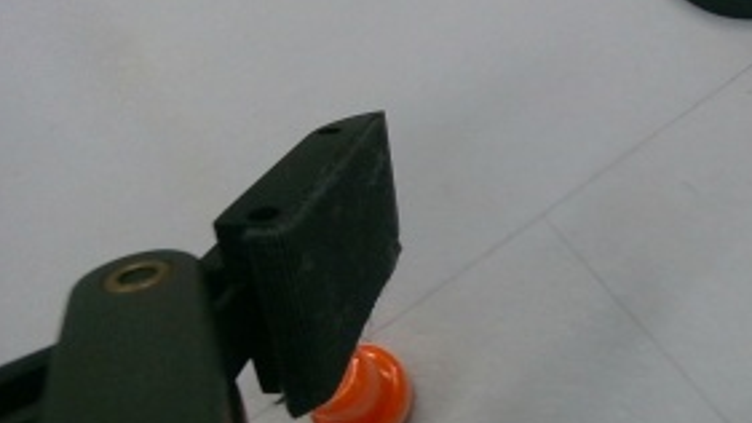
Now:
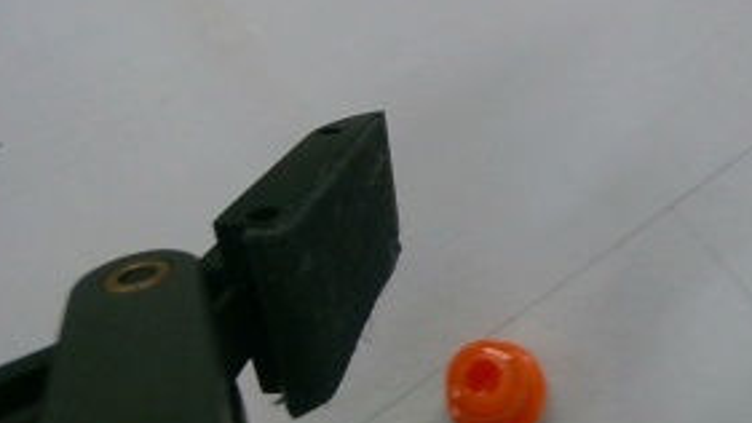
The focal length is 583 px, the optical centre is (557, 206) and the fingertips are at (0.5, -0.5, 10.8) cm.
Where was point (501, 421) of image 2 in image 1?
[356, 421]
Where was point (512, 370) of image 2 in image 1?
[371, 375]
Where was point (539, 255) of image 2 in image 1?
[415, 265]
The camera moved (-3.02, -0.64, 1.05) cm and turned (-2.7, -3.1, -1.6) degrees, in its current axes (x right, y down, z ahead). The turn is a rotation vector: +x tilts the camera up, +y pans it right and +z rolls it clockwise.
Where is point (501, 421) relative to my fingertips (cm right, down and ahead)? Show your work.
In image 1: (356, 421)
Lens distortion: small
With the camera's turn undone = (356, 421) rotated by (2.7, 3.1, 1.6) degrees = (388, 382)
Shift in x = 388 - 501 = -113 px
Pixels from centre = 388 - 557 = -169 px
Depth = (focal length * move right - pixels from centre * move ahead) / shift = (583 * (-3.02) - (-169) * 1.05) / (-113) = (-1760.66 - (-177.45)) / (-113) = -1583.21 / (-113) = 14.0 cm
Right of the camera = (x - centre x) * depth / focal length = (501 - 557) * 14.0 / 583 = -1.3 cm
Down from the camera = (y - centre y) * depth / focal length = (421 - 206) * 14.0 / 583 = 5.2 cm
Offset = (right, down, depth) - fingertips = (-1.3, 5.2, 14.0) - (0.5, -0.5, 10.8) = (-1.8, 5.7, 3.2) cm
Between the fingers? no
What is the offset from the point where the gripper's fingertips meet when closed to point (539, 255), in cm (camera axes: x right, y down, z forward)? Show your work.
In image 1: (415, 265)
Lens distortion: small
With the camera's turn undone = (415, 265) rotated by (2.7, 3.1, 1.6) degrees = (447, 233)
Shift in x = 447 - 539 = -92 px
Pixels from centre = 447 - 557 = -110 px
Depth = (focal length * move right - pixels from centre * move ahead) / shift = (583 * (-3.02) - (-110) * 1.05) / (-92) = (-1760.66 - (-115.5)) / (-92) = -1645.16 / (-92) = 17.9 cm
Right of the camera = (x - centre x) * depth / focal length = (539 - 557) * 17.9 / 583 = -0.6 cm
Down from the camera = (y - centre y) * depth / focal length = (255 - 206) * 17.9 / 583 = 1.5 cm
Offset = (right, down, depth) - fingertips = (-0.6, 1.5, 17.9) - (0.5, -0.5, 10.8) = (-1.1, 2.0, 7.1) cm
Between the fingers? no
